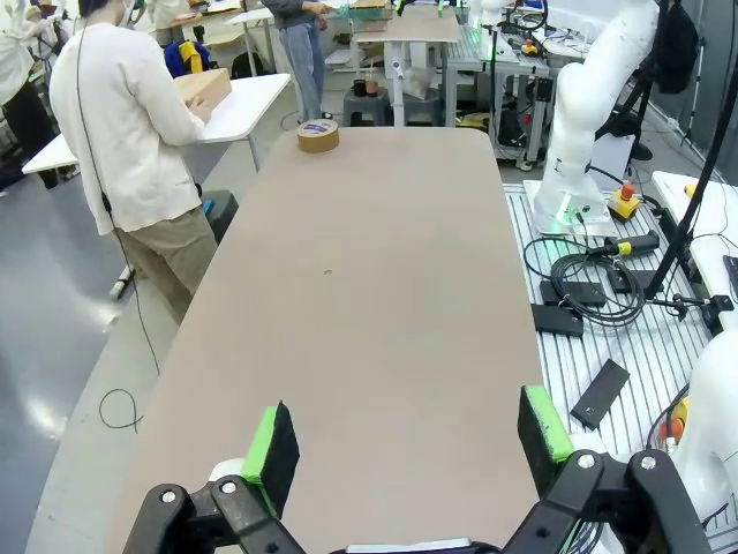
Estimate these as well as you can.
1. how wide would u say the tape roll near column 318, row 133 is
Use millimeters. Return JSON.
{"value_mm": 109}
